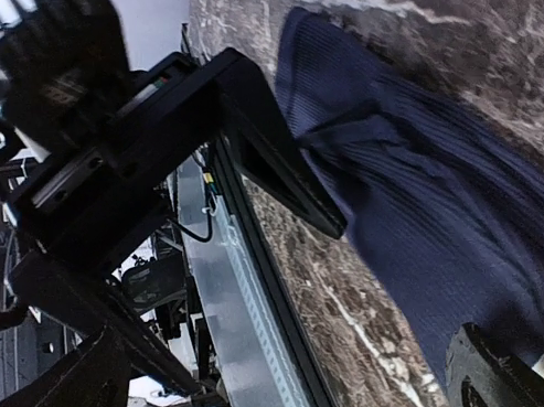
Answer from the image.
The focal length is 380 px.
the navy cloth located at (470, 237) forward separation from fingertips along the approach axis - 3.2 cm
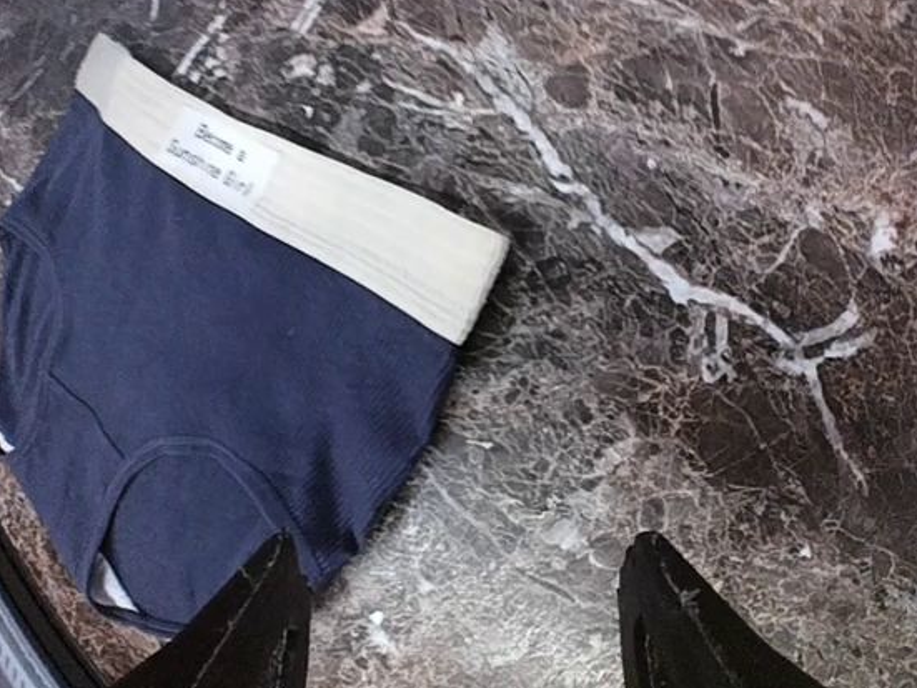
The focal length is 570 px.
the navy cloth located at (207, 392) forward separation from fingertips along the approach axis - 11.2 cm
